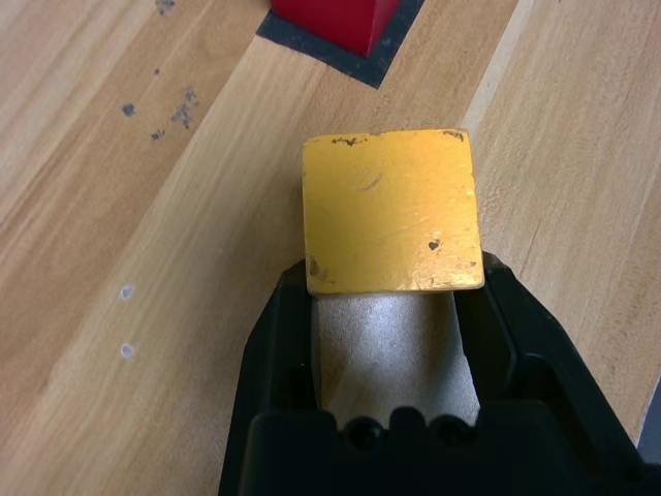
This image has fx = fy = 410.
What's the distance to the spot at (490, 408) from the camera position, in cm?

Roughly 6 centimetres.

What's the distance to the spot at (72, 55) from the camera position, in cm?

Roughly 15 centimetres.

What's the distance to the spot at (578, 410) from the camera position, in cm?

Roughly 7 centimetres.

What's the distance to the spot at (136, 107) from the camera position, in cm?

Roughly 14 centimetres.

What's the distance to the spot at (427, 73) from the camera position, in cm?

Roughly 15 centimetres.

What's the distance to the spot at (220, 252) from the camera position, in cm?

Roughly 13 centimetres.

